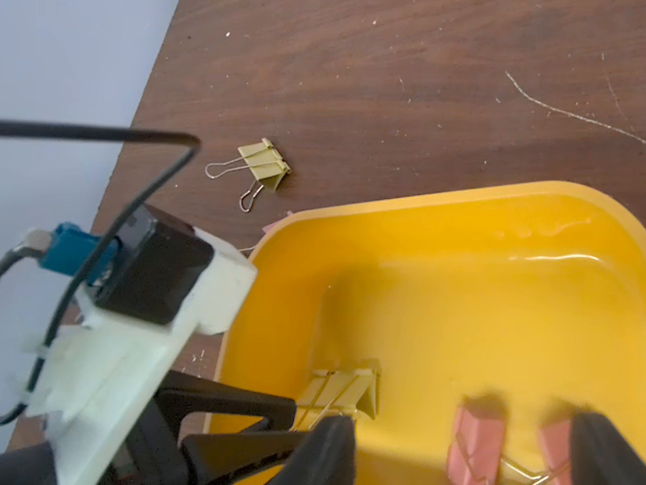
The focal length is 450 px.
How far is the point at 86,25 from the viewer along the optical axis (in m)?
0.658

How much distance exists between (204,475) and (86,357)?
63 mm

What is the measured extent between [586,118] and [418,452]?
20.8 cm

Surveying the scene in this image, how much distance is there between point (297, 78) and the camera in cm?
45.4

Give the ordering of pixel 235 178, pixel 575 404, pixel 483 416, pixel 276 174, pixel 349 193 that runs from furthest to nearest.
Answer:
pixel 235 178
pixel 276 174
pixel 349 193
pixel 483 416
pixel 575 404

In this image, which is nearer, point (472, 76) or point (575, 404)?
point (575, 404)

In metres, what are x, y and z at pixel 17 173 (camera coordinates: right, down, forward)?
(-0.346, -0.082, 0.635)

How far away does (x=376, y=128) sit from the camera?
360 millimetres

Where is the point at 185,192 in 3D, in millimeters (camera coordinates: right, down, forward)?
(-137, -53, 526)

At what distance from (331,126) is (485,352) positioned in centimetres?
23.0

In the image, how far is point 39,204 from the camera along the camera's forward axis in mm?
651

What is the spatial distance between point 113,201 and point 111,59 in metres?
0.188

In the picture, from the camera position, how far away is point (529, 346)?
9.13 inches

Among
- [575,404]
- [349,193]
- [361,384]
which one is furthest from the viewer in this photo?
[349,193]

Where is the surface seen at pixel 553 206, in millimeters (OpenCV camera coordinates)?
(106, -15, 188)

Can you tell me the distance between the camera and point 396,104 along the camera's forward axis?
35.3cm

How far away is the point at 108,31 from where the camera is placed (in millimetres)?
674

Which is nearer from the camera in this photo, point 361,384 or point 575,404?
point 575,404

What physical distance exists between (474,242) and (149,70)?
61.3 cm

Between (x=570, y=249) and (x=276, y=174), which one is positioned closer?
(x=570, y=249)

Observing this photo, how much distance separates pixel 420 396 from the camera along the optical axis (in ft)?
0.888

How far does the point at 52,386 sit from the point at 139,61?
0.597m

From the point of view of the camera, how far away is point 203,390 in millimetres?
245
